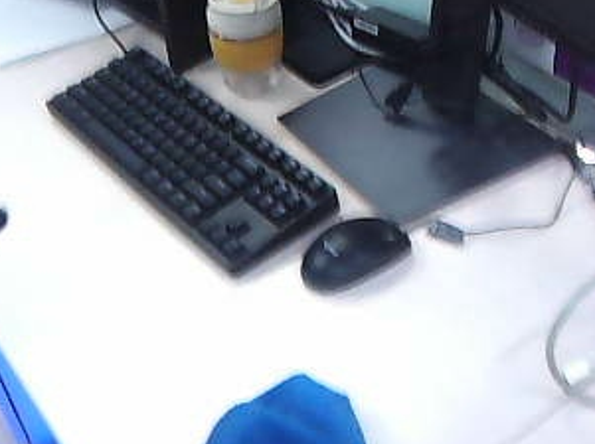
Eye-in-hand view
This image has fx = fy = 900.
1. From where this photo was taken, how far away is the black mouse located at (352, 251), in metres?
0.824 m
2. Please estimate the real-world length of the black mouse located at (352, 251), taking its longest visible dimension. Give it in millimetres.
104 mm
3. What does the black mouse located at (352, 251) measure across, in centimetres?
5.9 cm
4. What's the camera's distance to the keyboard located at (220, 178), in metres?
0.905 m
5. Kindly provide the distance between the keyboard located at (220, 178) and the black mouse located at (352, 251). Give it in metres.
0.166 m
